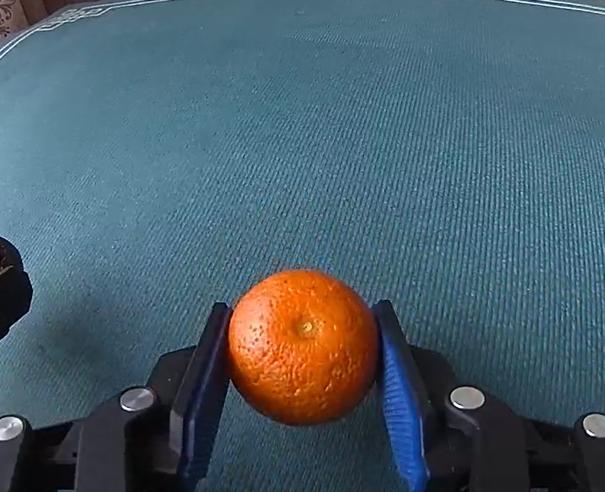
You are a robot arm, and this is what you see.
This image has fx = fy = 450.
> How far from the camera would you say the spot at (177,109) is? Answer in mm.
about 255 mm
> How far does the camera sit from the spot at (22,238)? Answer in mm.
about 206 mm
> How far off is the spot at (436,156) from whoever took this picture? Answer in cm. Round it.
about 20 cm
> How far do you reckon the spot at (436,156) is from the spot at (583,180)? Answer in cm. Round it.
about 8 cm
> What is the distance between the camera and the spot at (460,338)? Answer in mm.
about 149 mm
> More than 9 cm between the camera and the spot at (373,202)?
yes
